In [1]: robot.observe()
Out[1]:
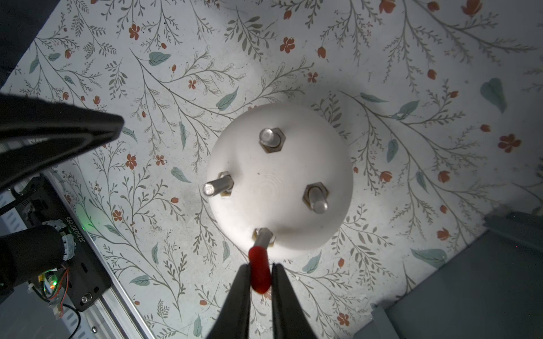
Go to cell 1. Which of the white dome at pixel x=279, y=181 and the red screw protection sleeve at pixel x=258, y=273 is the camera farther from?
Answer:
the white dome
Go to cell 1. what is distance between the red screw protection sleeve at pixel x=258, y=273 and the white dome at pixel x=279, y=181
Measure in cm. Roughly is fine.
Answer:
about 4 centimetres
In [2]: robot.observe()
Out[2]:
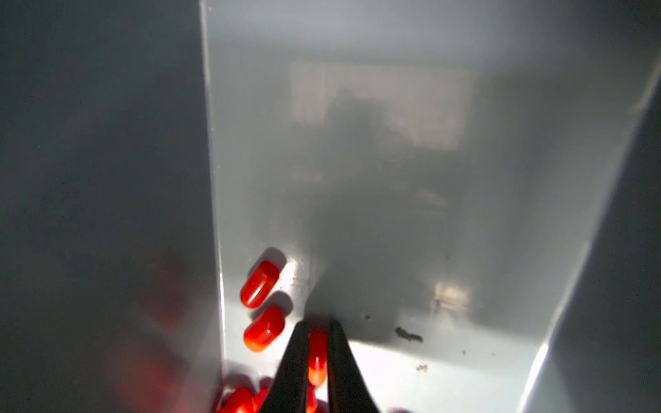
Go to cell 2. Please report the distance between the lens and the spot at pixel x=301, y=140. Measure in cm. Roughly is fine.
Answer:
about 8 centimetres
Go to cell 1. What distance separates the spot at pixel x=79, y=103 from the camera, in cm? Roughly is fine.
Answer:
about 28 centimetres
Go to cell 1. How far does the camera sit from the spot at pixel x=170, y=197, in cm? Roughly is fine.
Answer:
about 25 centimetres
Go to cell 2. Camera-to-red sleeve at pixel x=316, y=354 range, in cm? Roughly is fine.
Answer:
about 9 centimetres
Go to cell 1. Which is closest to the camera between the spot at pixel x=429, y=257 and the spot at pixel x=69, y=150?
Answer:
the spot at pixel x=69, y=150
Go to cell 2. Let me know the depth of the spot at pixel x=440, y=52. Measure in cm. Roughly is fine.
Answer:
about 7 centimetres
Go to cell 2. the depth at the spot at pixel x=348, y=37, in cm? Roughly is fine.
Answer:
about 7 centimetres
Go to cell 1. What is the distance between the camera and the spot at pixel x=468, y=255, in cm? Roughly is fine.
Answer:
about 19 centimetres
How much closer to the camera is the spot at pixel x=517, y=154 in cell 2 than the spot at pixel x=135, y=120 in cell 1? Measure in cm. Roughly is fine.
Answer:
19 centimetres
